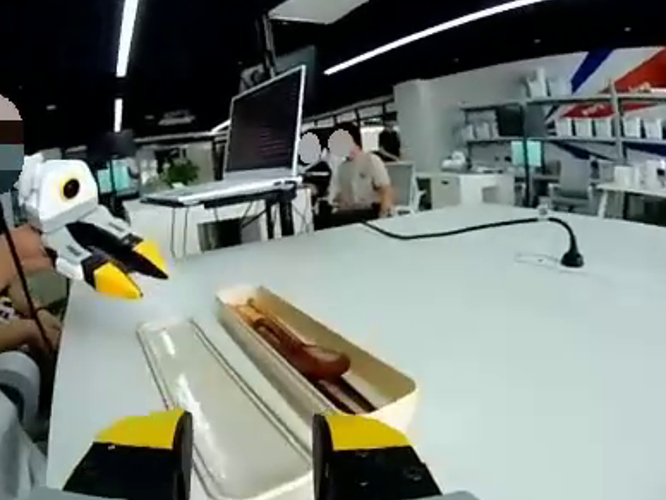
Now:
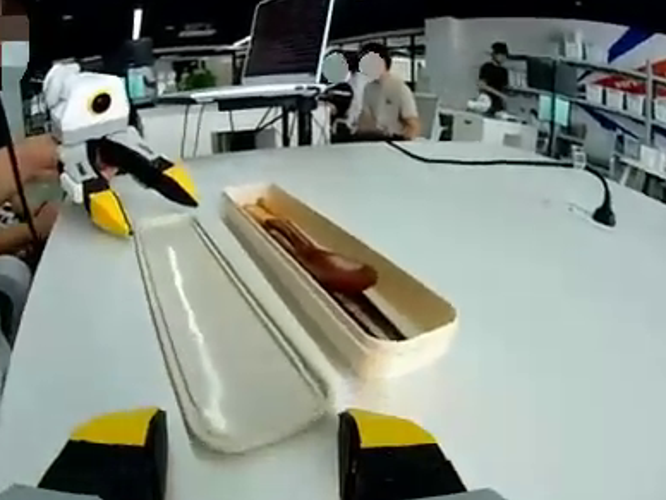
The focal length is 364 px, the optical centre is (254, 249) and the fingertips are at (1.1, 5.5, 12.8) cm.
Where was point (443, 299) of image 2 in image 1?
[404, 374]
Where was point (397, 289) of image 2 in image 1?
[368, 370]
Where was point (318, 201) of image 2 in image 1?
[301, 300]
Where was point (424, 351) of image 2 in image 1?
[393, 419]
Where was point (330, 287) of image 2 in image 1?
[312, 376]
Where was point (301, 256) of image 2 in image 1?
[287, 351]
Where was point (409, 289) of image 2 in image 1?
[377, 369]
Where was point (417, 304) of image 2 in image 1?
[385, 381]
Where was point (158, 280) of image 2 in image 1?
[167, 377]
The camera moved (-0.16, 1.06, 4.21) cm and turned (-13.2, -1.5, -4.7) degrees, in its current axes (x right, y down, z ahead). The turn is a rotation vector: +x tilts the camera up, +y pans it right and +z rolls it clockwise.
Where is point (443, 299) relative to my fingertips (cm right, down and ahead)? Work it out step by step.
Same point in image 1: (404, 374)
Lens distortion: too large to triangulate
Estimated depth ≈ 14.9 cm
Right of the camera ≈ 8.7 cm
Down from the camera ≈ 2.3 cm
Offset = (right, down, depth) − fingertips = (8.7, 2.3, 14.9) − (1.1, 5.5, 12.8) = (7.6, -3.2, 2.1) cm
Would closing now pinch that exact spot? no
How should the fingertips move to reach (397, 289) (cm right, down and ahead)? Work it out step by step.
Same point in image 1: (368, 370)
Lens distortion: small
Without the rotation = (368, 370) rotated by (13.2, 1.5, 4.7) degrees = (366, 291)
Parallax in x = 366 − 397 = -31 px
Pixels from centre = 366 − 254 = 112 px
Depth = (focal length × move right − pixels from centre × move ahead) / parallax = (364 × (-0.16) − 112 × 4.21) / (-31) = (-58.24 − 471.52) / (-31) = -529.76 / (-31) = 17.1 cm
Right of the camera ≈ 7.1 cm
Down from the camera ≈ 2.0 cm
Offset = (right, down, depth) − fingertips = (7.1, 2.0, 17.1) − (1.1, 5.5, 12.8) = (6.0, -3.5, 4.3) cm
Would closing now pinch that exact spot? no
